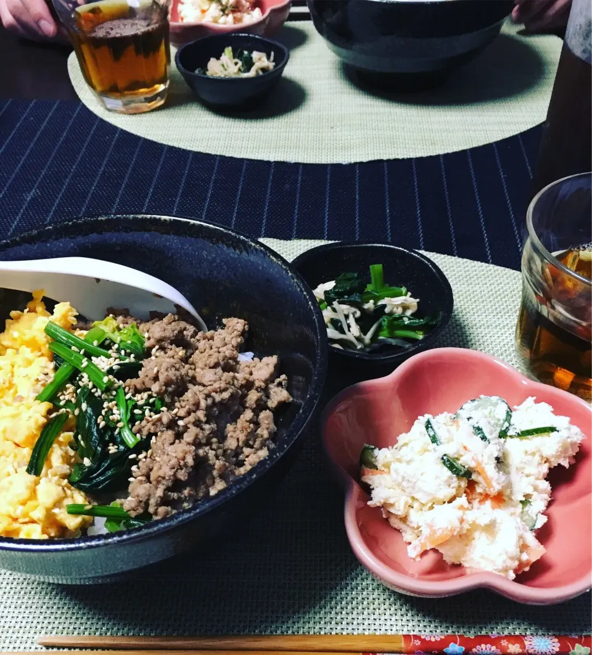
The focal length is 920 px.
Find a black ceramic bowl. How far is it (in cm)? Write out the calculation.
Location: (394, 276)
Edges: (319, 245), (435, 340)
Span in the image = sqrt((435 - 319)^2 + (340 - 245)^2) = 150 px
Actual span: about 9.7 cm
Depth = focal length * actual span / span in the image = 920 * 9.7 / 150 = 59.5 cm
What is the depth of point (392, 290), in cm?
59.0
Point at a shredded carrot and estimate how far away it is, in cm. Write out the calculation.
Location: (483, 475)
Edges: (464, 445), (494, 494)
Span in the image = sqrt((494 - 464)^2 + (494 - 445)^2) = 57 px
Actual span: about 2.8 cm
Depth = focal length * actual span / span in the image = 920 * 2.8 / 57 = 45.2 cm
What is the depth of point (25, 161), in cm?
80.3
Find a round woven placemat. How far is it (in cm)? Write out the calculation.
Location: (359, 113)
Edges: (95, 113), (547, 93)
Span in the image = sqrt((547 - 95)^2 + (113 - 93)^2) = 452 px
Actual span: about 42.3 cm
Depth = focal length * actual span / span in the image = 920 * 42.3 / 452 = 86.1 cm
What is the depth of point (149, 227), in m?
0.526
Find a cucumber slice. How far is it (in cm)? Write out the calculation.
Location: (489, 413)
Edges: (460, 407), (510, 420)
Span in the image = sqrt((510 - 460)^2 + (420 - 407)^2) = 52 px
Actual span: about 2.7 cm
Depth = focal length * actual span / span in the image = 920 * 2.7 / 52 = 47.8 cm
